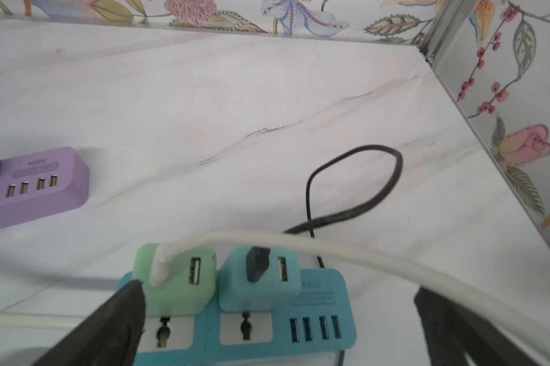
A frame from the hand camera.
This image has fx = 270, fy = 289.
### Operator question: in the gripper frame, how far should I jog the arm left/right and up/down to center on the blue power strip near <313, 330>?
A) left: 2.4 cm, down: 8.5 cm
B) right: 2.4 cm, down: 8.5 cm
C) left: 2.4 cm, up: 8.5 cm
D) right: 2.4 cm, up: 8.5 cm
B

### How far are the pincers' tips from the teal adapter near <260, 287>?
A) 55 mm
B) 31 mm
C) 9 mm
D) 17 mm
A

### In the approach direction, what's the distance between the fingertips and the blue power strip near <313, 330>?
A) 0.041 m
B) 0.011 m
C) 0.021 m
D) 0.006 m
A

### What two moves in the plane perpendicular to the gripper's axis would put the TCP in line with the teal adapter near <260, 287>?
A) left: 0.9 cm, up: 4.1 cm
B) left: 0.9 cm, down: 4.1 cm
B

